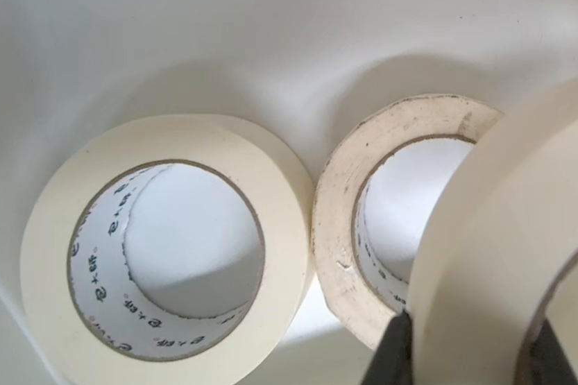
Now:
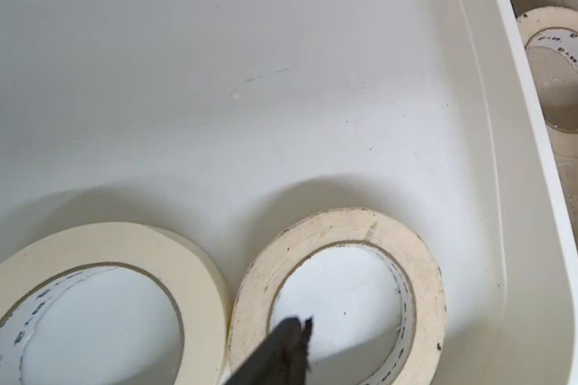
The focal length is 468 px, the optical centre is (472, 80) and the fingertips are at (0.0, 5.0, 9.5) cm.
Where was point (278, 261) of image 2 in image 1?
[357, 159]
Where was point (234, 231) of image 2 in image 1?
[313, 117]
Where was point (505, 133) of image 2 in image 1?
out of view
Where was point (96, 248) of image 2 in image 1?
[159, 145]
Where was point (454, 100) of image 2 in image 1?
out of view
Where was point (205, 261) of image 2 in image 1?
[277, 156]
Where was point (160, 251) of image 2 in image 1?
[226, 147]
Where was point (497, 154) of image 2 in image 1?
out of view
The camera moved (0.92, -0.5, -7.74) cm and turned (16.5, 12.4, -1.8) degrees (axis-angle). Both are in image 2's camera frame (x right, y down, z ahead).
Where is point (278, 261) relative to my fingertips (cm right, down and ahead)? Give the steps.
In image 1: (357, 159)
Lens distortion: small
Without the rotation = (357, 159) rotated by (-16.5, -12.4, 1.8) degrees = (217, 318)
Parallax in x = 217 - 278 = -61 px
Pixels from centre = 217 - 472 = -255 px
Depth = (focal length * move right - pixels from centre * move ahead) / parallax = (468 * 0.92 - (-255) * (-7.74)) / (-61) = (430.56 - 1973.7) / (-61) = -1543.14 / (-61) = 25.3 cm
Right of the camera: about -10.5 cm
Down from the camera: about 9.2 cm
From the fingertips = (right, down, depth) - fingertips = (-10.5, 9.2, 25.3) - (0.0, 5.0, 9.5) = (-10.5, 4.2, 15.8) cm
If I closed now, would that point be between the fingertips? no
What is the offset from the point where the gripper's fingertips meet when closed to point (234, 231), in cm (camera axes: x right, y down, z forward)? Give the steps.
In image 1: (313, 117)
Lens distortion: small
Without the rotation = (313, 117) rotated by (-16.5, -12.4, 1.8) degrees = (168, 265)
Parallax in x = 168 - 234 = -66 px
Pixels from centre = 168 - 472 = -304 px
Depth = (focal length * move right - pixels from centre * move ahead) / parallax = (468 * 0.92 - (-304) * (-7.74)) / (-66) = (430.56 - 2352.96) / (-66) = -1922.4 / (-66) = 29.1 cm
Right of the camera: about -14.8 cm
Down from the camera: about 8.8 cm
From the fingertips = (right, down, depth) - fingertips = (-14.8, 8.8, 29.1) - (0.0, 5.0, 9.5) = (-14.8, 3.8, 19.6) cm
If I closed now, would that point be between the fingertips? no
